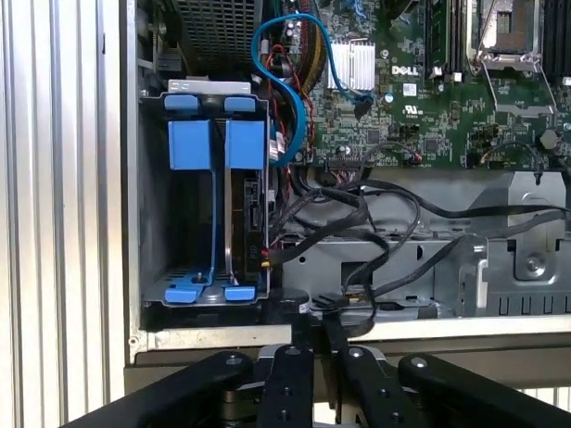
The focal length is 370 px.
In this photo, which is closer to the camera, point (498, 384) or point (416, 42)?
point (498, 384)

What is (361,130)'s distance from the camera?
0.347 meters

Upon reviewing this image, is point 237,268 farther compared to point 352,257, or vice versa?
point 352,257

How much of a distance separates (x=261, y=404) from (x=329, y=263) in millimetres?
190

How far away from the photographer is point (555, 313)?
287mm

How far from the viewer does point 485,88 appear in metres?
0.359

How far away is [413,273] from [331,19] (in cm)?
24.0

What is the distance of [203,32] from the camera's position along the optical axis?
0.829 feet

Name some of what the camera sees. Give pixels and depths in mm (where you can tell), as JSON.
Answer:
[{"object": "open case", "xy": [220, 337], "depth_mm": 190}, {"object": "disk", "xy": [251, 212], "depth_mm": 208}, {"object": "blue cable", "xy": [296, 104]}]

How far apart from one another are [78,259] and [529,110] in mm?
436

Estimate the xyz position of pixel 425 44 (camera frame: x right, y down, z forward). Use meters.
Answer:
(0.133, -0.162, 0.349)

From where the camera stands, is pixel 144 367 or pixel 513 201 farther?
pixel 513 201

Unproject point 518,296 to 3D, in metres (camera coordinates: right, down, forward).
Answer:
(0.182, 0.065, 0.283)

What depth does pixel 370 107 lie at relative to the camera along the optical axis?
342mm

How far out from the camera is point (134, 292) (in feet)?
0.616

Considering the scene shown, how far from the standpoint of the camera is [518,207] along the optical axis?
27.5 cm

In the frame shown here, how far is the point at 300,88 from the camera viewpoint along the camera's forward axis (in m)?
0.282

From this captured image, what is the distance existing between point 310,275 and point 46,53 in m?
0.309
